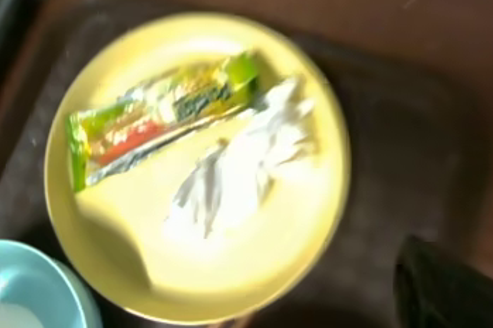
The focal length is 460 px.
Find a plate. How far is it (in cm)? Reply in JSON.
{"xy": [184, 282], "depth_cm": 27.5}
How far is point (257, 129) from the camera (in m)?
0.26
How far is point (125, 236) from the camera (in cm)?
29.0
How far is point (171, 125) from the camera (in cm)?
28.8
